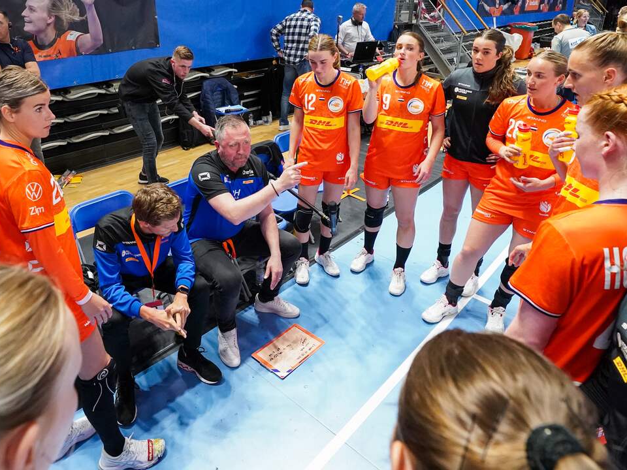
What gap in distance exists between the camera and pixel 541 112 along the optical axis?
2.71 meters

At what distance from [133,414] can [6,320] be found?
224cm

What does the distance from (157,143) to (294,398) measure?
409 cm

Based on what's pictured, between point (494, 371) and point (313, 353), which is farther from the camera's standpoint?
point (313, 353)

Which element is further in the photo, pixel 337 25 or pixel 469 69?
pixel 337 25

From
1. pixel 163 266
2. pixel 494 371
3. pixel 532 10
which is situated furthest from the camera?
pixel 532 10

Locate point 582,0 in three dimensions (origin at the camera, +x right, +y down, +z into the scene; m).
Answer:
(12.72, -11.05, 20.58)

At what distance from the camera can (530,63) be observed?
266 cm

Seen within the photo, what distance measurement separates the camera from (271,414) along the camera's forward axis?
2671 millimetres

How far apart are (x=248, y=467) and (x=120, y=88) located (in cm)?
468

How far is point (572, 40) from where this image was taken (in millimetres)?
6341

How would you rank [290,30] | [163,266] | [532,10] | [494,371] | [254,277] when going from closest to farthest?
[494,371] < [163,266] < [254,277] < [290,30] < [532,10]

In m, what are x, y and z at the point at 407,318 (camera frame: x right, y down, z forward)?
(0.73, 0.65, 3.47)

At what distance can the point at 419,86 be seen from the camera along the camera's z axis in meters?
3.29

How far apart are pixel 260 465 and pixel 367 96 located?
2.57 m

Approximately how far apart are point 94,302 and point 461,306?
2661 mm

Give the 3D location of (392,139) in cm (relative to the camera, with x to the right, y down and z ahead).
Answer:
(60, -73, 341)

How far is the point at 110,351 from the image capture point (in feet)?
8.56

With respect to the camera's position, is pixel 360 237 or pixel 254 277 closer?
pixel 254 277

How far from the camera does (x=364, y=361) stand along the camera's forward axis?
3.05m

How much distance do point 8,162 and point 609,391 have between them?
226 centimetres

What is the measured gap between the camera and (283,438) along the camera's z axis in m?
2.52

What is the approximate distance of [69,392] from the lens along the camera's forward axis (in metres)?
0.80
